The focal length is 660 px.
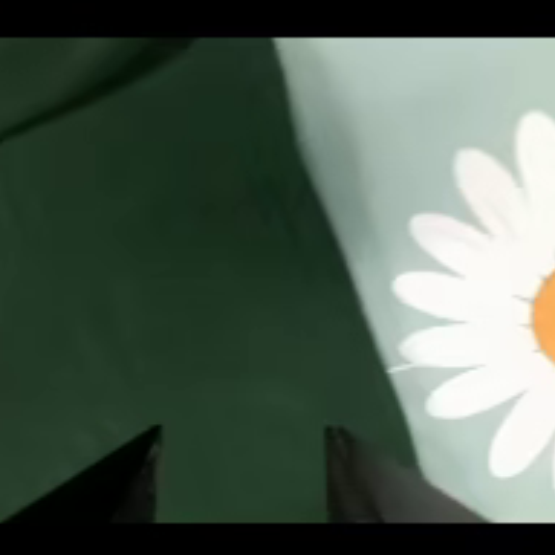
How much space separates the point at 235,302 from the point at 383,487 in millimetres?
115

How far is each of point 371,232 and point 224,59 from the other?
76 mm

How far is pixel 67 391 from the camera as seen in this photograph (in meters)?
0.28

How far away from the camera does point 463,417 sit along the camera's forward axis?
0.23 m

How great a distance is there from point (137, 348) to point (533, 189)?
16.1cm

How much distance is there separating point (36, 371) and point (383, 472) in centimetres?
18.8

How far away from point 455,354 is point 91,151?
0.16 m

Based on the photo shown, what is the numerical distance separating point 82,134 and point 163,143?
0.04m

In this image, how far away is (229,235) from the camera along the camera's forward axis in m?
0.24

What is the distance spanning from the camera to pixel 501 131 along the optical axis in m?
0.20

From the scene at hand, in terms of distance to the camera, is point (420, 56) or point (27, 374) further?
point (27, 374)

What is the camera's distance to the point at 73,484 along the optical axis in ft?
0.47

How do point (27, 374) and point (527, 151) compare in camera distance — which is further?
point (27, 374)

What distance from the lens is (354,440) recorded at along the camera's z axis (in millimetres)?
180

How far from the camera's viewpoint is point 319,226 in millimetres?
229

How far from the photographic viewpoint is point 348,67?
212mm

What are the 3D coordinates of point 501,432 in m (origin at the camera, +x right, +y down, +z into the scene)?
(0.074, 0.052, 0.223)

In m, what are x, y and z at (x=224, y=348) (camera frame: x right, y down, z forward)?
(-0.021, 0.028, 0.257)

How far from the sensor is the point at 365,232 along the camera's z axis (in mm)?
223

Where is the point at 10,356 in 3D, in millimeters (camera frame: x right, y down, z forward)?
(-122, 36, 294)
